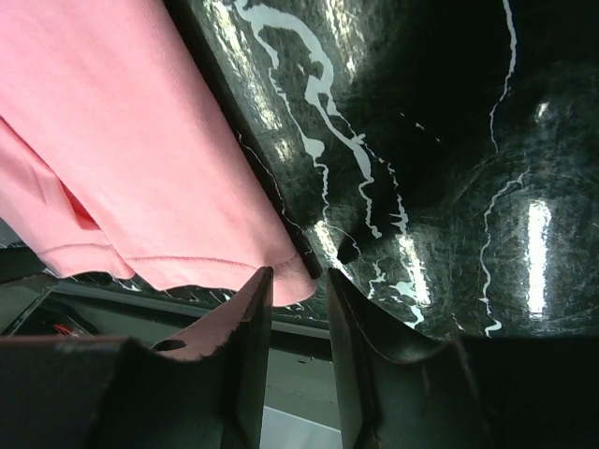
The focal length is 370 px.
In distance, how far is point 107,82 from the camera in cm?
12.4

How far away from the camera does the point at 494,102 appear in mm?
84

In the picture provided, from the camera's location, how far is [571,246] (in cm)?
10.2

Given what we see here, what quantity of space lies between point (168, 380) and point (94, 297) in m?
0.370

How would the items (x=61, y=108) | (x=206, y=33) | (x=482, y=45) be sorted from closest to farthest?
(x=482, y=45), (x=206, y=33), (x=61, y=108)

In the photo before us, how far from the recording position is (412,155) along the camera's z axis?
0.337 ft

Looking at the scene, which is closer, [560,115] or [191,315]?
[560,115]

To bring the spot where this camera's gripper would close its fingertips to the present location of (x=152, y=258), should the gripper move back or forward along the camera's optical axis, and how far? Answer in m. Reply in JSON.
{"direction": "forward", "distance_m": 0.050}

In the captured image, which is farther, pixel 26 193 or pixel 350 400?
pixel 26 193

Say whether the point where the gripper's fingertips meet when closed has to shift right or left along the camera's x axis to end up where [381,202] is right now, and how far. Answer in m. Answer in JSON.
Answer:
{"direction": "right", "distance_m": 0.027}

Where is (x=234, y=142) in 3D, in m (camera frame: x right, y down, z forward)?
(-0.023, -0.029, 0.124)

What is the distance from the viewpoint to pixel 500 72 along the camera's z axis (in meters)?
0.079

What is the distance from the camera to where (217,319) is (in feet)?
0.302

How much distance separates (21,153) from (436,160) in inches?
7.94

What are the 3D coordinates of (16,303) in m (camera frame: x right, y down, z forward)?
(-0.194, 0.051, 0.244)

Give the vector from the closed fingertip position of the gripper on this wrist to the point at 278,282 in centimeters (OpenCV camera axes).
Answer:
(-0.9, 0.4, 1.1)

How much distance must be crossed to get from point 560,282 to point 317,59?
99 mm

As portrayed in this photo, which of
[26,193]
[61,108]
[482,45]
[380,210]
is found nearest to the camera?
[482,45]

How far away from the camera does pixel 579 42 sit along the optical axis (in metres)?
0.071

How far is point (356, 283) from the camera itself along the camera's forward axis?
0.157m

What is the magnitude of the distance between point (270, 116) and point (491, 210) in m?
0.071

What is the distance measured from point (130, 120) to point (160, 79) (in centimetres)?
2.8

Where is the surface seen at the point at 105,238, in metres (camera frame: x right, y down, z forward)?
(-0.115, 0.006, 0.211)

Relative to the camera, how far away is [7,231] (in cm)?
30.0

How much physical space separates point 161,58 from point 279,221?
2.69 inches

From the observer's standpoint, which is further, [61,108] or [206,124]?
[61,108]

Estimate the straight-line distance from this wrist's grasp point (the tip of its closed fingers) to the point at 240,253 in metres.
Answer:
0.029
